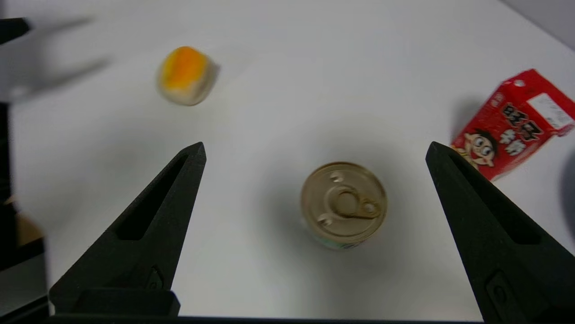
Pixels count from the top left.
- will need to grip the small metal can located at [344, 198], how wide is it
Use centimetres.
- About 6.5 cm across.
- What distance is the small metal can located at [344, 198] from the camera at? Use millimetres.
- Close to 224 mm.
